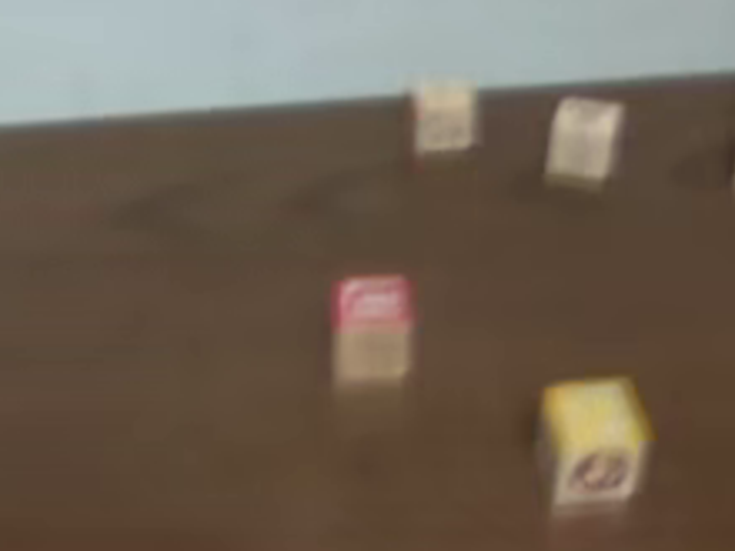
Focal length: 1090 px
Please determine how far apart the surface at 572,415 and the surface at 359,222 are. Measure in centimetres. 18.3 centimetres.
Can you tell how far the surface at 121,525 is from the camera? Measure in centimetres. 38.4 centimetres.
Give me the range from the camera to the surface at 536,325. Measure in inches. 18.6 inches.
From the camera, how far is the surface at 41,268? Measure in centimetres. 50.3 centimetres.
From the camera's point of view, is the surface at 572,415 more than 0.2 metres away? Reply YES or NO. YES.
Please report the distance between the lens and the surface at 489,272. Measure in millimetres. 504 millimetres.
